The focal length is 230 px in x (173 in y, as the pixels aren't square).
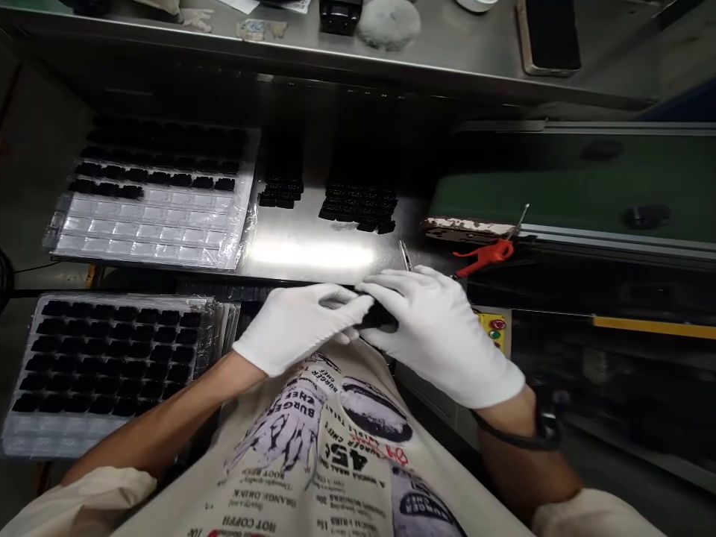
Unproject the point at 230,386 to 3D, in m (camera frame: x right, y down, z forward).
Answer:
(-0.107, 0.132, 0.179)

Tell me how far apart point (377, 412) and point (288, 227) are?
59.1 centimetres

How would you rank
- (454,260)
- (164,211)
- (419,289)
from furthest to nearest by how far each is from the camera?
(454,260)
(164,211)
(419,289)

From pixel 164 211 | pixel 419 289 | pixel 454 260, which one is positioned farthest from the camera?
pixel 454 260

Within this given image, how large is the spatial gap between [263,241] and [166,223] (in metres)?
0.260

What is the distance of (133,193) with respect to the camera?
1.714 ft

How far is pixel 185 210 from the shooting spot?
55.0 centimetres

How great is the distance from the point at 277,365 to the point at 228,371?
4.4 centimetres

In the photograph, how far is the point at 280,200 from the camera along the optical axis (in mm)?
631

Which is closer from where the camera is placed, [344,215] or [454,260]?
[344,215]

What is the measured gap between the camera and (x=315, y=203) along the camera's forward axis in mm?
689

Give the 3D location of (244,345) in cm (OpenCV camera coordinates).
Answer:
(-10.0, 9.1, 19.2)

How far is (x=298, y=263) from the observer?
0.660 meters

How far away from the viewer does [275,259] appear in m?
0.644

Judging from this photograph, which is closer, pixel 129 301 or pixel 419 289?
pixel 419 289

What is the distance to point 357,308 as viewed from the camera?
236 mm

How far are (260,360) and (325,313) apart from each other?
0.251ft

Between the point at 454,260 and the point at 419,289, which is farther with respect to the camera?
the point at 454,260

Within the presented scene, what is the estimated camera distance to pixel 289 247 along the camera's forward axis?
2.156 ft

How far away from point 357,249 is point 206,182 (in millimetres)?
486

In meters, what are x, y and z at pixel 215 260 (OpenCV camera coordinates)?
(-0.371, -0.028, 0.553)

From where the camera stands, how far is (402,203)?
73.7 cm

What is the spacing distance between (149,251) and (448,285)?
27.08 inches
